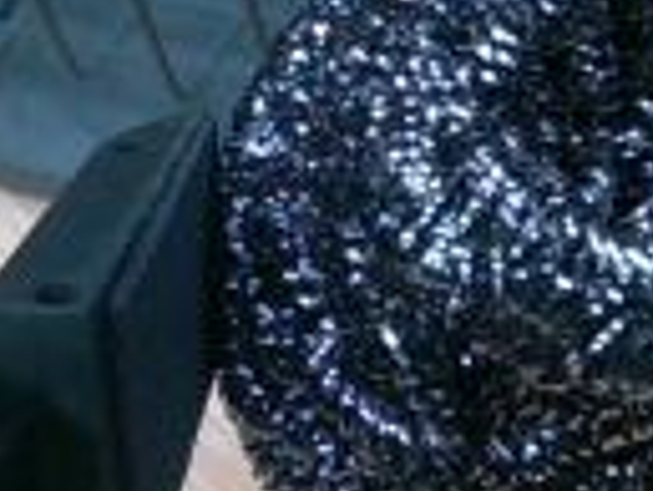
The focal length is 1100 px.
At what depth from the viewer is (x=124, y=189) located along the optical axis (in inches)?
3.46

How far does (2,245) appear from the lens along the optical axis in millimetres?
291

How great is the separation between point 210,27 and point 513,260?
223mm

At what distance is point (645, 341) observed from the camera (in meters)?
0.07

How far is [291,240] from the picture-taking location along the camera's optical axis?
86 millimetres

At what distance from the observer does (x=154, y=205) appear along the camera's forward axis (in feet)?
0.28

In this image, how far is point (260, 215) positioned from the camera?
89mm

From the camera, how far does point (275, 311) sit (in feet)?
0.29

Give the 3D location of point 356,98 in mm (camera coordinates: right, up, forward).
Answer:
(2, 11, 81)

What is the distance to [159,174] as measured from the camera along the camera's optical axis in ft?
0.29

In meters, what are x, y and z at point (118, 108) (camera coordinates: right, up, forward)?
(-0.052, 0.035, 0.282)

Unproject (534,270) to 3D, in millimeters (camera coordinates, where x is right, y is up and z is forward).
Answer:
(13, -2, 69)

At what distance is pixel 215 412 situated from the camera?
9.73 inches
